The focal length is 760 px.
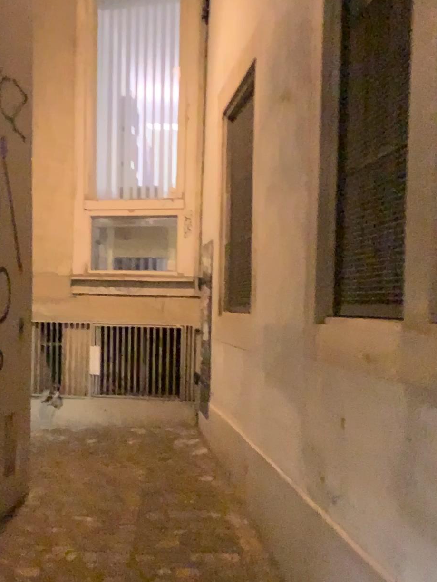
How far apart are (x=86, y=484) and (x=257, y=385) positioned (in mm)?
1194

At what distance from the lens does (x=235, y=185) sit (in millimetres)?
4925

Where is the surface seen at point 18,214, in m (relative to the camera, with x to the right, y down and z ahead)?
(-0.98, -0.38, 3.70)

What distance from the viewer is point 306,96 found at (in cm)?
291

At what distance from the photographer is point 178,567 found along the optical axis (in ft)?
9.90

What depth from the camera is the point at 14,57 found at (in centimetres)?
364

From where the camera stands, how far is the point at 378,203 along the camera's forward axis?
2231 mm

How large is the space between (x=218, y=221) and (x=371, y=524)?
3153 mm

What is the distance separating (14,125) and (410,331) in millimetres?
2466

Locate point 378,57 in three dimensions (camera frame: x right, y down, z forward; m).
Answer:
(0.48, -0.70, 2.29)

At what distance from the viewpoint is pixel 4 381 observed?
3535 mm

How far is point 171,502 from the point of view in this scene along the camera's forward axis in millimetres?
3806

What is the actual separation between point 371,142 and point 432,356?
2.87 feet

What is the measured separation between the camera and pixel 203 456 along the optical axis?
4.68m

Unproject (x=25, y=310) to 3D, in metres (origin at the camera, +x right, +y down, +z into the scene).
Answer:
(-0.99, 0.10, 3.88)

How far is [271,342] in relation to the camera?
3.30m
